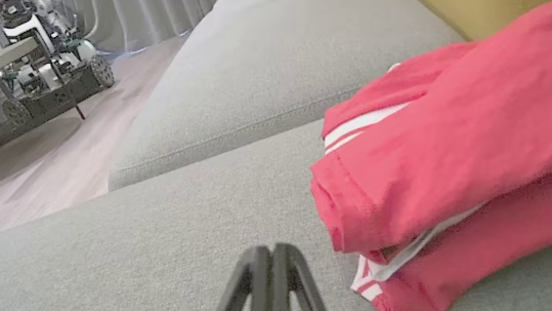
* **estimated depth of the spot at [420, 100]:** 300 millimeters
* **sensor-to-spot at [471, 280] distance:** 235 millimeters
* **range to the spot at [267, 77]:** 740 millimeters
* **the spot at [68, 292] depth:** 379 millimeters
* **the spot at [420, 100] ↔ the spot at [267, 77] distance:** 457 millimeters
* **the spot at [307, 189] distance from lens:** 371 millimeters
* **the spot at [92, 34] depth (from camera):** 3798 millimeters
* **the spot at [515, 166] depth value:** 229 millimeters
